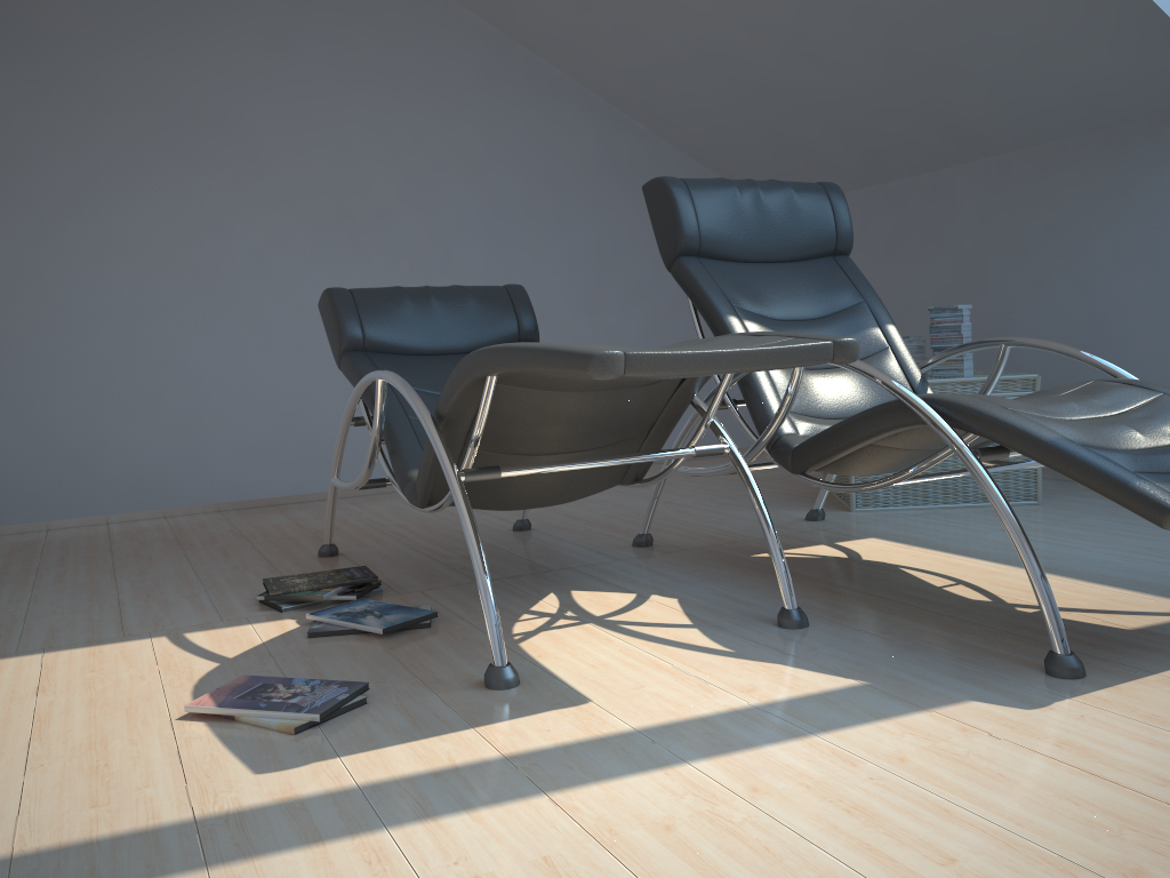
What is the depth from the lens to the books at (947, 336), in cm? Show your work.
Edge pixels: (949, 306), (953, 378)
Physical size across the line of sight ≈ 29.8 cm
Size in the image = √((953 - 949)² + (378 - 306)²) = 72 px
Focal length ≈ 1010 px
Distance from the camera = focal length × physical size / size in the image = 1010 × 29.8 / 72 = 418.0 cm
